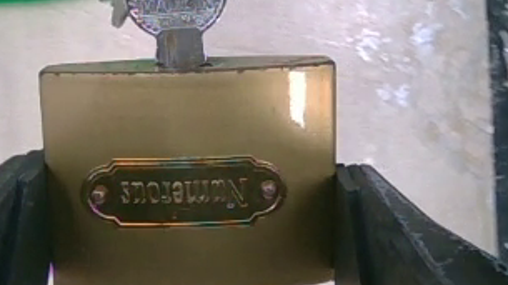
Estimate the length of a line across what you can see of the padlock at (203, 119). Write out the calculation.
Actual span ≈ 5.6 cm
Edges: (42, 126), (335, 115)
Span in pixels = √((335 - 42)² + (126 - 115)²) = 293 px
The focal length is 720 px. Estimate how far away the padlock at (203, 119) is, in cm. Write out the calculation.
Distance = focal length × actual span / span in pixels = 720 × 5.6 / 293 = 13.8 cm
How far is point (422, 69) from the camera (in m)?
0.30
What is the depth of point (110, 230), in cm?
13.6
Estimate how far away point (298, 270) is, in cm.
13.9
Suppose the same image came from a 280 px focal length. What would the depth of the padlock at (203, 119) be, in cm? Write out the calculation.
Distance = focal length × actual span / span in pixels = 280 × 5.6 / 293 = 5.4 cm
